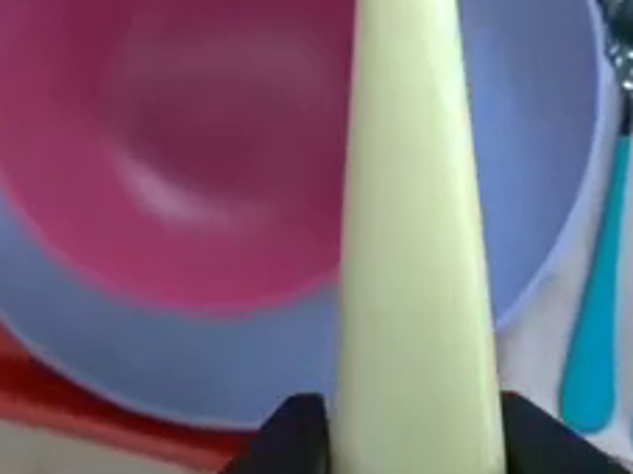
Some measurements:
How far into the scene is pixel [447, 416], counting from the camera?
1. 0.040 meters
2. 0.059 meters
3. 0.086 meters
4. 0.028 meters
3
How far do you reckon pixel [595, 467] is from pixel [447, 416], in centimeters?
1.4 centimeters.
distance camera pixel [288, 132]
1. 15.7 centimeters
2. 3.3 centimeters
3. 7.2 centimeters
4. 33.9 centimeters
4
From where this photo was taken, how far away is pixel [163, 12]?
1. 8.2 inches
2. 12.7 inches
2
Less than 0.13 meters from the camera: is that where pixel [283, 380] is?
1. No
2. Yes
1
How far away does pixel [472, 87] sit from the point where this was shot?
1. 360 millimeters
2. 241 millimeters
1
